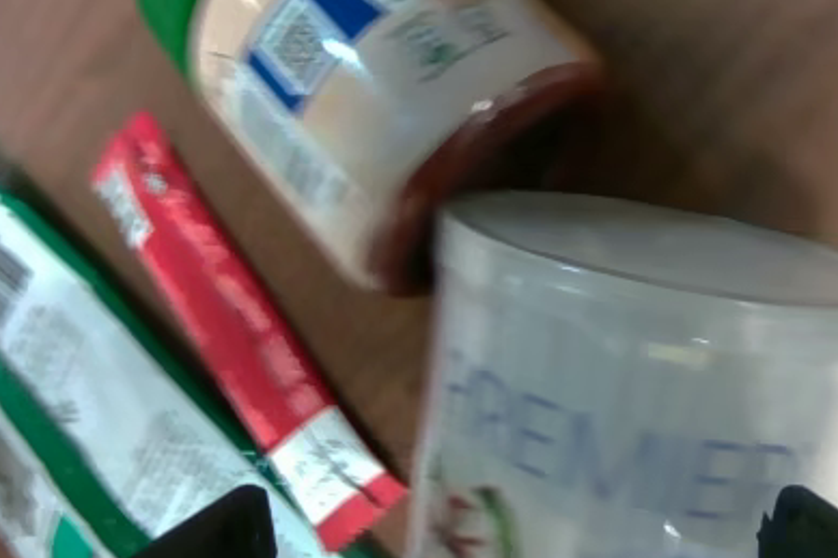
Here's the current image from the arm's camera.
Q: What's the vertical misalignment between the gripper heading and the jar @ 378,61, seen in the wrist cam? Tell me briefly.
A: Looks like 2.1 inches up.
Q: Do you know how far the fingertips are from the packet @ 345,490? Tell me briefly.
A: My estimate: 4.8 inches.
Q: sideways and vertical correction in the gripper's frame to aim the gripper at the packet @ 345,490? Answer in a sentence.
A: It's 1.9 inches left and 2.9 inches down in the gripper's frame.
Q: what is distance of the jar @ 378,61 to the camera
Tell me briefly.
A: Approximately 4.4 inches.
